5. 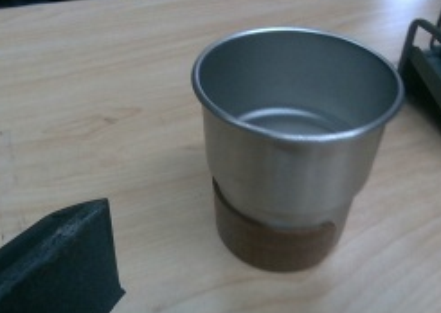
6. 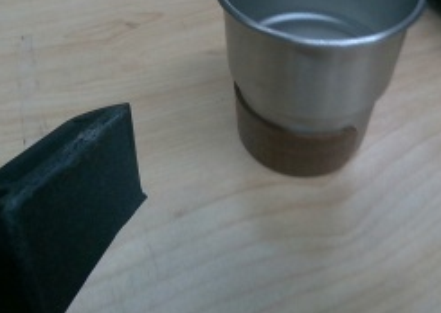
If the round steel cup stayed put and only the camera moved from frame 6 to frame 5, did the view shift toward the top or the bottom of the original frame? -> the top
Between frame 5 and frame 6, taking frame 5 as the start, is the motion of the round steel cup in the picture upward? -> yes
